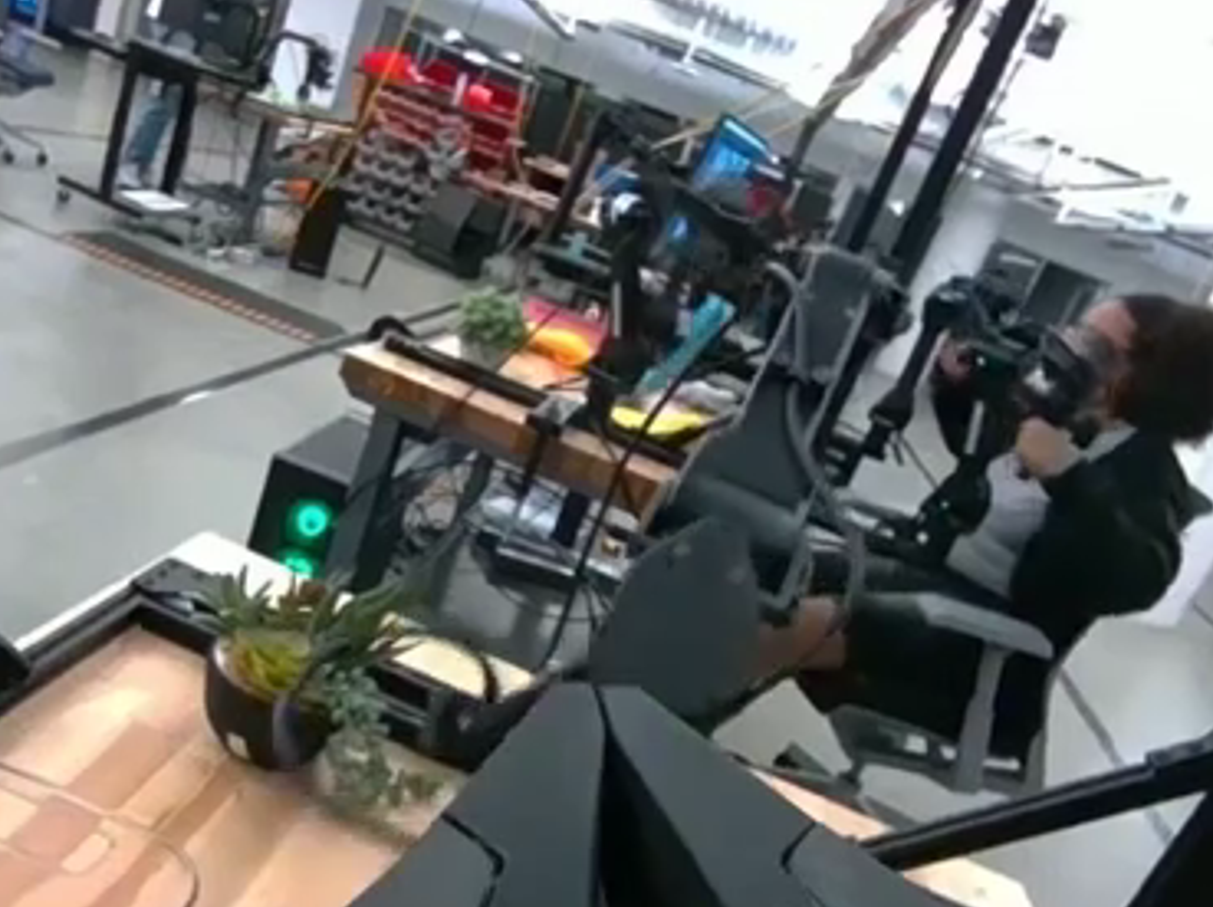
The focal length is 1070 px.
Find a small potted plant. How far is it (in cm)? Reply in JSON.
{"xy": [300, 632], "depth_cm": 67.9}
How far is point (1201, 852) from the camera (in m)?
0.672
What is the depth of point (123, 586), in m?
0.779
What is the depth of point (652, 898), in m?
0.079
